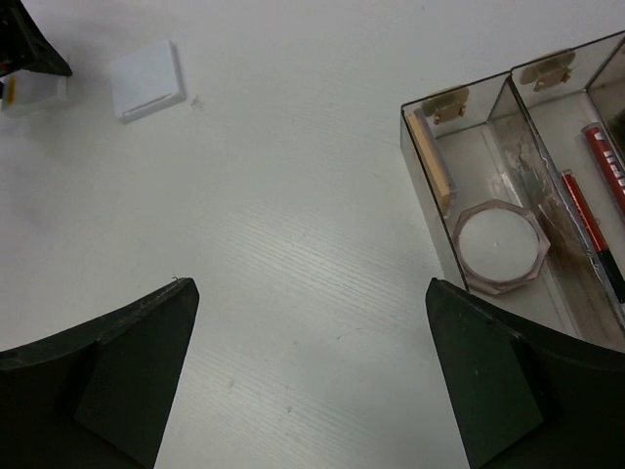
To approach the round compact from its side facing away from the gripper, should you come in from the left or right, in the camera's view? Answer in JSON.

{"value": "right"}

A sideways reach starts at the round compact and ends at the red-and-silver tube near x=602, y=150. Which image direction is that, left or right? Answer in JSON.

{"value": "right"}

From the camera's view, does the red-and-silver tube add to the count of things on the gripper's left side? Answer in JSON.

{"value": "no"}

